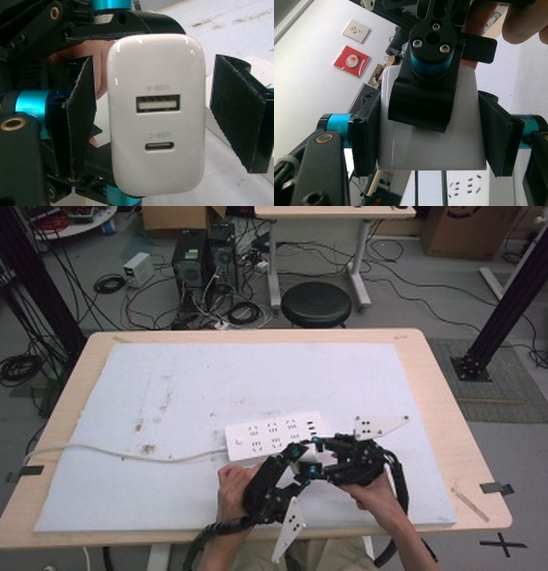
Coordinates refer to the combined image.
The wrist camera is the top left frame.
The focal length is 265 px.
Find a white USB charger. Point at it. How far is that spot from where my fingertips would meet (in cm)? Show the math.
Where the fingertips would meet: pixel (154, 105), depth ≈ 11.2 cm
White USB charger: pixel (155, 141), depth ≈ 7.3 cm
Forward = object depth - fingertip depth = 7.3 - 11.2 = -3.9 cm
Right of the fingertips ≈ -0.3 cm
Down from the fingertips ≈ 0.8 cm
Total distance = √(forward² + right² + down²) = √((-3.9)² + (-0.3)² + 0.8²) = 4.0 cm
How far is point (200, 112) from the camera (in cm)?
7.3
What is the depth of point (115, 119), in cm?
7.3
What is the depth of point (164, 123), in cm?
7.2
